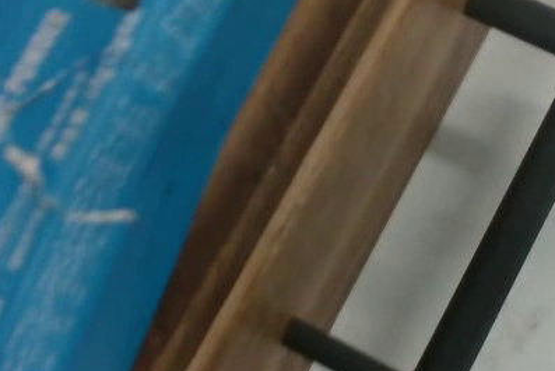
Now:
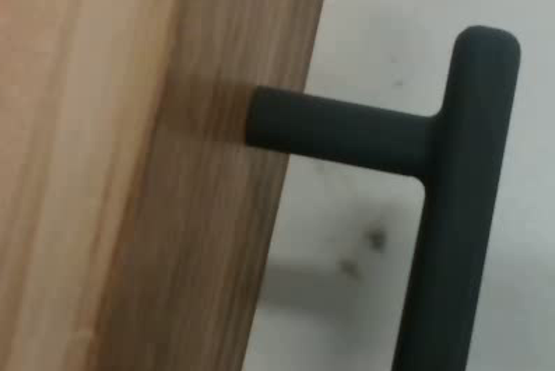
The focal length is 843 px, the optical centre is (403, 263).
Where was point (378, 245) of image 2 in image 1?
out of view
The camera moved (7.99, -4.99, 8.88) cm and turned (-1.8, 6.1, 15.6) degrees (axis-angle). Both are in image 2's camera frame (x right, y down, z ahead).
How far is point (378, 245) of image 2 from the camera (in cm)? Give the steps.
Match in image 1: out of view, so can't triangulate
Estimated depth: about 24.9 cm
